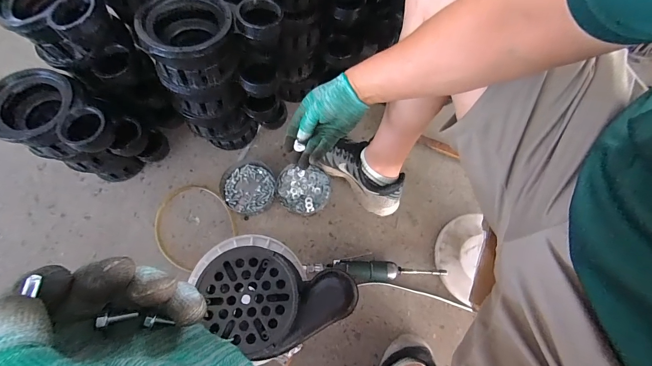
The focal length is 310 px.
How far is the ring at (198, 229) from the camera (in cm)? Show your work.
Edges: (158, 250), (221, 198)
True size parallel to the image plane: about 19.6 cm
Apparent size = sqrt((221 - 158)^2 + (250 - 198)^2) = 82 px
Depth = focal length * true size / apparent size = 310 * 19.6 / 82 = 74.1 cm
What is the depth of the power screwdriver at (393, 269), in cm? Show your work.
Edges: (339, 259), (440, 276)
True size parallel to the image plane: about 23.0 cm
Apparent size = sqrt((440 - 339)^2 + (276 - 259)^2) = 102 px
Depth = focal length * true size / apparent size = 310 * 23.0 / 102 = 69.9 cm
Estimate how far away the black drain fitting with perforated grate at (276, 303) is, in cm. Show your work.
Edges: (197, 290), (358, 290)
True size parallel to the image plane: about 22.6 cm
Apparent size = 358 - 197 = 161 px
Depth = focal length * true size / apparent size = 310 * 22.6 / 161 = 43.5 cm
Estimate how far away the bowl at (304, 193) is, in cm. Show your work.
Edges: (276, 189), (331, 189)
True size parallel to the image plane: about 13.5 cm
Apparent size = 331 - 276 = 55 px
Depth = focal length * true size / apparent size = 310 * 13.5 / 55 = 76.1 cm
